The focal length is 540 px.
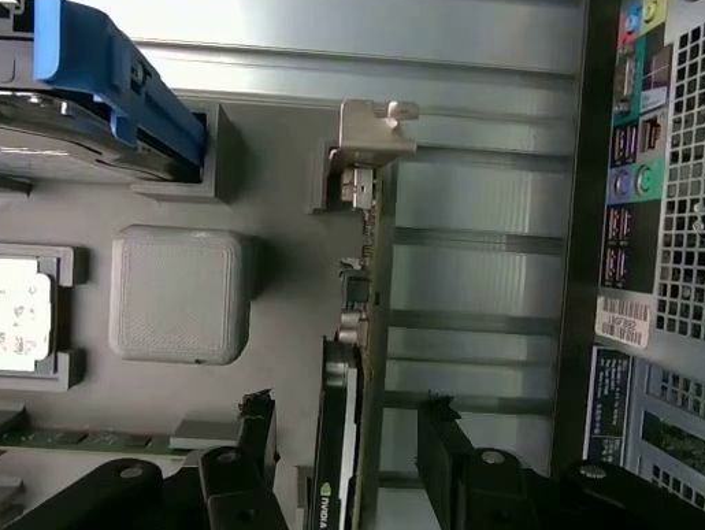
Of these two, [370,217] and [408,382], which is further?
[408,382]

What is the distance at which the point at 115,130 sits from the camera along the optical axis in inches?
4.69

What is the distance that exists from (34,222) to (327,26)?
0.542 ft

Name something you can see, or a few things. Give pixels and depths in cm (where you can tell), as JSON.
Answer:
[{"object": "processor", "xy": [3, 315], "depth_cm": 22.6}, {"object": "green memory stick", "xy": [59, 438], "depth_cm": 22.8}, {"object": "pale metal bracket", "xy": [370, 144], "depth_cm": 13.3}, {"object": "gpu", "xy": [345, 382], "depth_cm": 18.1}, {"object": "hard drive", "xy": [45, 139]}]

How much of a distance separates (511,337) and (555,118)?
107 mm

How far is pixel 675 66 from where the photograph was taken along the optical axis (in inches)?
8.20

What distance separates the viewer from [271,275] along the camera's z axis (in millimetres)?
252

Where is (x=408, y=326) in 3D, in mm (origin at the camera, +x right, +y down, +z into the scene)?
(27, 30, 263)

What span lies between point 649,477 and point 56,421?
26.9cm

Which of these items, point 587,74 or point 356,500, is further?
point 587,74

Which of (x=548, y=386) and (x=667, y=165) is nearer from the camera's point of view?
(x=667, y=165)

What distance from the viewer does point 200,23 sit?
247mm

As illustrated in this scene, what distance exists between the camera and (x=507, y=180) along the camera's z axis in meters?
0.262

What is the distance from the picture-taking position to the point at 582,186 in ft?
0.816

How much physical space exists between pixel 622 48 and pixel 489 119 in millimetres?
62

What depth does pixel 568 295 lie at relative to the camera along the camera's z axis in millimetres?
252

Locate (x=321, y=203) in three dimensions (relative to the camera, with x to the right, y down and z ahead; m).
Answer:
(-0.012, -0.024, 0.210)

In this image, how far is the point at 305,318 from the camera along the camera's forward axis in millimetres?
255
